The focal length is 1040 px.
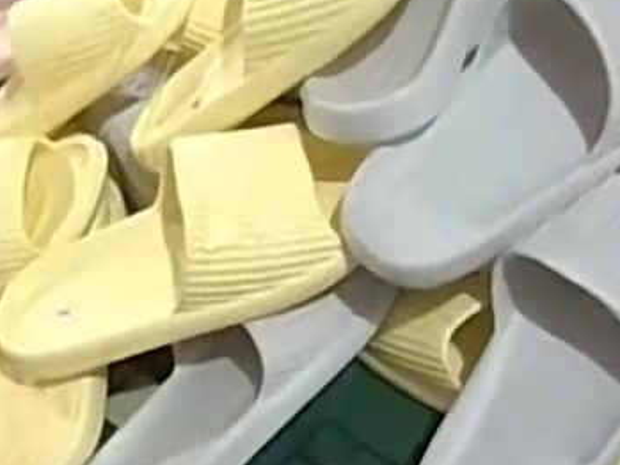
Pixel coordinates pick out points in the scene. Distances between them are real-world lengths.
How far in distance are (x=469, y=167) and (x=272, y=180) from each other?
4.26 inches

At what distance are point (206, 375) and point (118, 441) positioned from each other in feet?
0.209

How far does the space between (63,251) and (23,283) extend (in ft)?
0.098

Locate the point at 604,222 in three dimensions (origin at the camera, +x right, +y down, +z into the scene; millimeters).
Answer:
(159, -5, 558)

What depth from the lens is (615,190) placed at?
57.0cm

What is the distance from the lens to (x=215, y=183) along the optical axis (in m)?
0.573

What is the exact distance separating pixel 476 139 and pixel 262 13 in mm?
136

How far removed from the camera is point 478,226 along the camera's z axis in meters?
0.556

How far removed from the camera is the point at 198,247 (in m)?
0.565

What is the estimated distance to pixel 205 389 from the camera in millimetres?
613

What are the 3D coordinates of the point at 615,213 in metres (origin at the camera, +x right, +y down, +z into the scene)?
(0.166, -0.010, 0.560)

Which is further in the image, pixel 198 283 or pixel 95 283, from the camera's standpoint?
pixel 95 283

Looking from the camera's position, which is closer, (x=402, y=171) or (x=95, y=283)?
(x=402, y=171)

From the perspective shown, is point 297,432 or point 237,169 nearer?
point 237,169

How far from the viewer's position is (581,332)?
0.549 m

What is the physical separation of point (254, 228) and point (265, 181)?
0.096ft

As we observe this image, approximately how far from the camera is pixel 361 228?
0.559 metres

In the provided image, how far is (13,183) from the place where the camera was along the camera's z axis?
677 millimetres

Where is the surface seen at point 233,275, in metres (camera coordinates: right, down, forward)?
(-0.041, 0.024, 0.570)

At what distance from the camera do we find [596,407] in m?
0.550
